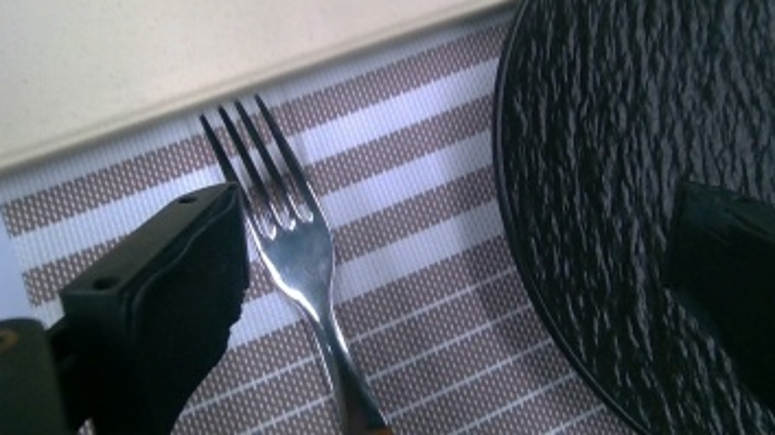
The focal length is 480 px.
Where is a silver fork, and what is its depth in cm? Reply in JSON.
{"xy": [290, 232], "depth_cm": 15.1}
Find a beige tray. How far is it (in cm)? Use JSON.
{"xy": [125, 14], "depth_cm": 15.7}
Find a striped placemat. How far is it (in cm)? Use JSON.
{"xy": [384, 114], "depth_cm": 16.2}
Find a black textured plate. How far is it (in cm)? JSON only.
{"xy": [686, 68], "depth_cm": 16.3}
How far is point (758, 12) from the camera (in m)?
0.17
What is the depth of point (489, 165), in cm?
16.2
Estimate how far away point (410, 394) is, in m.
0.15
